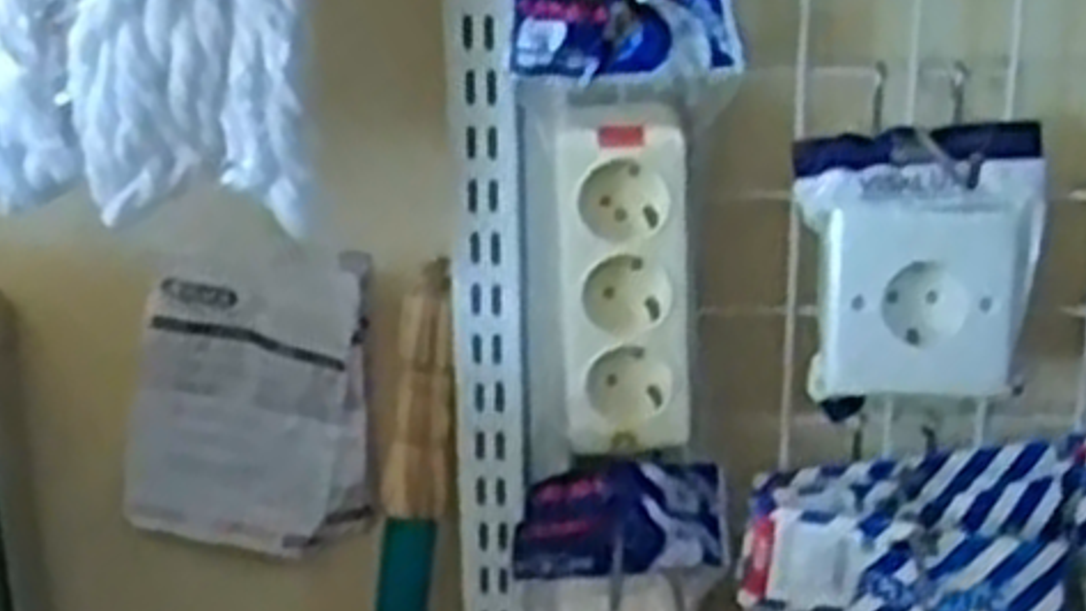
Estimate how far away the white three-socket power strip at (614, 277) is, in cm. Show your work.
Endpoints: (618, 104), (627, 451)
Physical size ~ 15.5 cm
Apparent size = sqrt((627 - 618)**2 + (451 - 104)**2) = 347 px
Focal length ~ 1730 px
Distance from the camera = focal length * physical size / apparent size = 1730 * 15.5 / 347 = 77.3 cm
